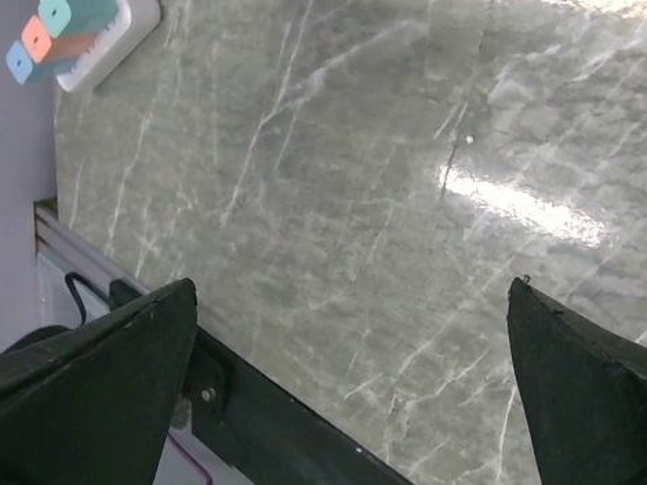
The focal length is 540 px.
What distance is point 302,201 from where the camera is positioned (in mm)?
408

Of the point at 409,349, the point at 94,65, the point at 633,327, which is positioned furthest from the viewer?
the point at 94,65

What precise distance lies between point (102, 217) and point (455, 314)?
0.44 m

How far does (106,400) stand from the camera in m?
0.10

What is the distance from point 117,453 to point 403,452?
32.7 centimetres

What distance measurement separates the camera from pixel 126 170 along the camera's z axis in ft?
1.85

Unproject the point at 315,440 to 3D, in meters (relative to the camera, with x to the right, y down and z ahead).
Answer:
(-0.006, 0.166, 0.460)

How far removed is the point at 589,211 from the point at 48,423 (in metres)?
0.26

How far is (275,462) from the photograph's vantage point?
0.50 m

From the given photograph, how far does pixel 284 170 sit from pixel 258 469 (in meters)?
0.29

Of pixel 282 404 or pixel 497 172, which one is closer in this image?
pixel 497 172

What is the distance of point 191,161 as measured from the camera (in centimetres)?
48.9

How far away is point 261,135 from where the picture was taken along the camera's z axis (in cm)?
42.2

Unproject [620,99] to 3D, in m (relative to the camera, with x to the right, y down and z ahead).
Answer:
(0.143, -0.069, 0.249)

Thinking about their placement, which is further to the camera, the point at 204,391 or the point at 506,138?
the point at 204,391

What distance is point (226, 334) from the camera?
515 mm

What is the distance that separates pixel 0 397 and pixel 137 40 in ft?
1.54

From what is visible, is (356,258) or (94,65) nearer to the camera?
(356,258)

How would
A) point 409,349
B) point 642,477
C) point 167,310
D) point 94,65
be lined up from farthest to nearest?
1. point 94,65
2. point 409,349
3. point 167,310
4. point 642,477

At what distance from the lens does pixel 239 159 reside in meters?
0.45

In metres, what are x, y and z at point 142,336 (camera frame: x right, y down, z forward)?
(-0.038, 0.020, 0.120)

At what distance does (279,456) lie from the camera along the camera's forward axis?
0.50m

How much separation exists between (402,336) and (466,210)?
106 millimetres
